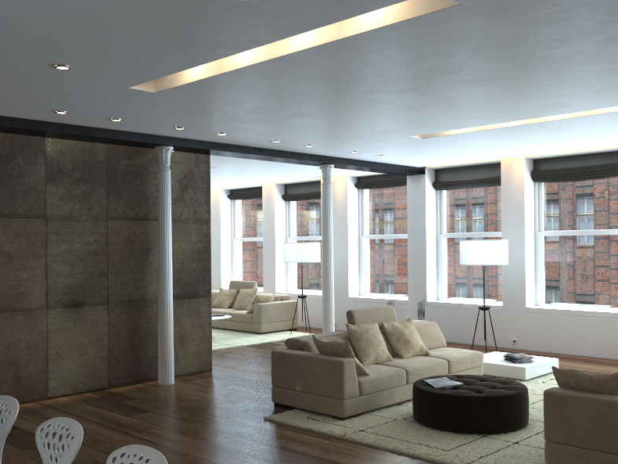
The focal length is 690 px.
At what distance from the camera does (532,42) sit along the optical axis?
463 cm

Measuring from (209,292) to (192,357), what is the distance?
2.89ft

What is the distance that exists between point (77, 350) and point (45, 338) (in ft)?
1.36

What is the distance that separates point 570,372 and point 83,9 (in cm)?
409

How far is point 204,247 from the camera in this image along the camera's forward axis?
9.18 meters

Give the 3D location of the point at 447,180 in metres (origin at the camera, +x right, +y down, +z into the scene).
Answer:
(2.42, -0.90, 12.14)

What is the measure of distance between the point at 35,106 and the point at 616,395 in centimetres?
550

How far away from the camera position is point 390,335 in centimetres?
791

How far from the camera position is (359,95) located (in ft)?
20.2

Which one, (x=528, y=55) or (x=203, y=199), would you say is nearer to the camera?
(x=528, y=55)

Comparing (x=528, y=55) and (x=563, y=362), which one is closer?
(x=528, y=55)

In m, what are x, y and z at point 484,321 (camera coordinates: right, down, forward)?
(2.60, 1.32, 10.31)

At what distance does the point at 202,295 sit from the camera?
9135mm

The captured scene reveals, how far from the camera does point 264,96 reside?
6161 millimetres

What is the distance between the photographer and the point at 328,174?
34.6ft

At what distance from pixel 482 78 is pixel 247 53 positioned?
1.91 meters

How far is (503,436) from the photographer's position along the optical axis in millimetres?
5959

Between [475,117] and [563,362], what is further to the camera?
[563,362]

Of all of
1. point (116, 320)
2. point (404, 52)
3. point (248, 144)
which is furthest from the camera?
point (248, 144)

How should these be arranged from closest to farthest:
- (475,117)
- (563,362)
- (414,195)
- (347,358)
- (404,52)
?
1. (404,52)
2. (347,358)
3. (475,117)
4. (563,362)
5. (414,195)

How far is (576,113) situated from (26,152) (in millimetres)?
5905

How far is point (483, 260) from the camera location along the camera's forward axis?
1000 centimetres

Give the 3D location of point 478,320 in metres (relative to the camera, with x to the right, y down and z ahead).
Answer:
(2.77, 1.45, 11.40)
